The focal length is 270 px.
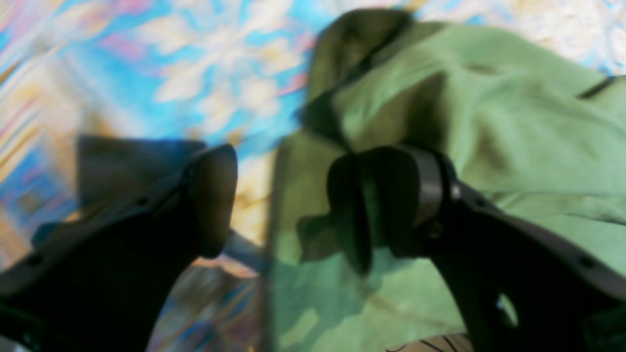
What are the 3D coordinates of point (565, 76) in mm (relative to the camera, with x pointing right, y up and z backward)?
(128, 53, -135)

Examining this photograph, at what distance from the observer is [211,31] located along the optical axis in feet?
0.331

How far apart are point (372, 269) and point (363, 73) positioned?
0.276 feet

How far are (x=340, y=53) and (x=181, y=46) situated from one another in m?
0.060

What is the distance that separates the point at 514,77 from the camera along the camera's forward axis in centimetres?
12.3

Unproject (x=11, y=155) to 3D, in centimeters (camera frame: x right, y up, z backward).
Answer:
(-10.9, 0.8, -9.2)

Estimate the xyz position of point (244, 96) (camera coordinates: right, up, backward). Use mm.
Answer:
(-30, 34, -109)

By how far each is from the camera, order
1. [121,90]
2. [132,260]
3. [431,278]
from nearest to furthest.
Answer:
1. [132,260]
2. [121,90]
3. [431,278]

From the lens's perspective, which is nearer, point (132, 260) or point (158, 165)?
point (132, 260)

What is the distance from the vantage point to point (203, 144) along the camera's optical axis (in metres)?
0.107

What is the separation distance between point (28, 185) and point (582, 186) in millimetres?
248

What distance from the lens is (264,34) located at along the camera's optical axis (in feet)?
0.350

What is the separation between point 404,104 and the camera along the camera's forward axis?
0.106 metres

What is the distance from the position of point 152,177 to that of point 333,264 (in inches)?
3.24

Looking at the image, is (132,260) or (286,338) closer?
(132,260)

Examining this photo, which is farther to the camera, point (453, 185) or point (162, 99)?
point (162, 99)

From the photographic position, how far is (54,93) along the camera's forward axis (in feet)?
0.302

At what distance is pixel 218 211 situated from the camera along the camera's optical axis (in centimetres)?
9.0

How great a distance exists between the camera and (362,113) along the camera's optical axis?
4.08 inches

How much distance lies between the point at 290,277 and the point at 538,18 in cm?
19.5

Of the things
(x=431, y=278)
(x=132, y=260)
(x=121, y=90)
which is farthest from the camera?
(x=431, y=278)

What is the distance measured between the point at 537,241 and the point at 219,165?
0.283 feet

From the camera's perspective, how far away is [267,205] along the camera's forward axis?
11.6 cm
